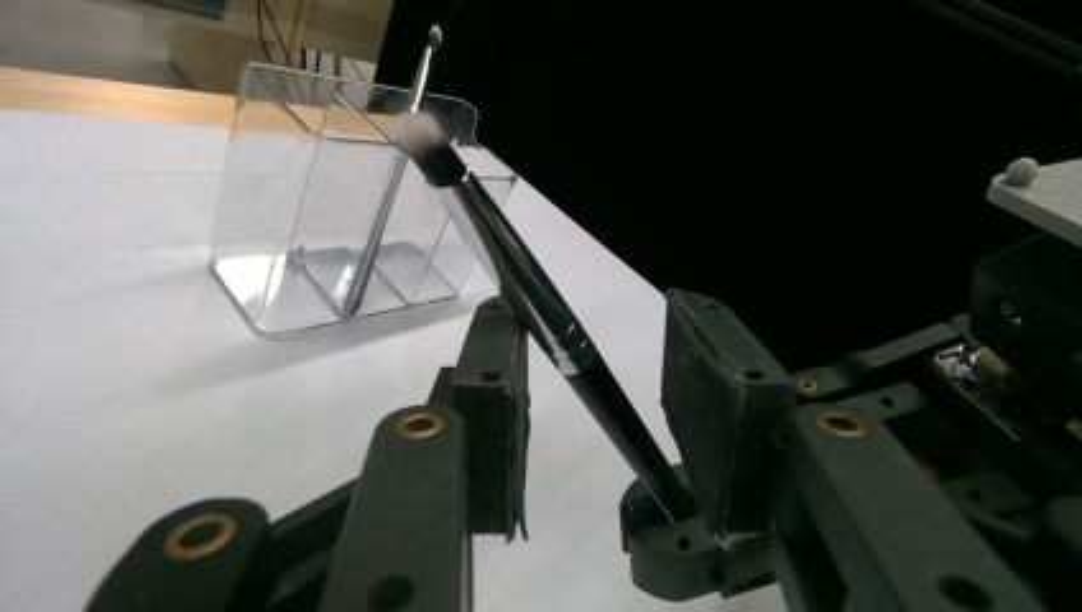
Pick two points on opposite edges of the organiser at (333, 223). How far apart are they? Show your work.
Actual size ~ 12.1 cm
Edges: (330, 325), (371, 81)
Apparent size = sqrt((371 - 330)**2 + (325 - 81)**2) = 247 px
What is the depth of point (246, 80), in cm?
21.3
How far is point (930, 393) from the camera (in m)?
0.156
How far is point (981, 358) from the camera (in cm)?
15.4
